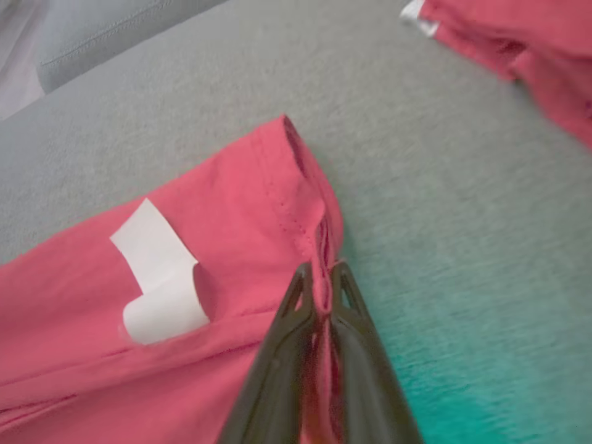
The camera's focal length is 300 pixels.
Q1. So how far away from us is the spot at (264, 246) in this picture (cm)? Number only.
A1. 12.1

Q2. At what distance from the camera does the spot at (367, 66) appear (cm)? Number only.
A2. 16.5

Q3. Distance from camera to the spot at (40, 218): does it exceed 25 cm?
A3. No

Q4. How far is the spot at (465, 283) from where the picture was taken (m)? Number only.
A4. 0.101

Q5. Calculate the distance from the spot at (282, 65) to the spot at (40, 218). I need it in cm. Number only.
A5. 16.7

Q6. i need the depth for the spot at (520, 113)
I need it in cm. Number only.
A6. 12.6

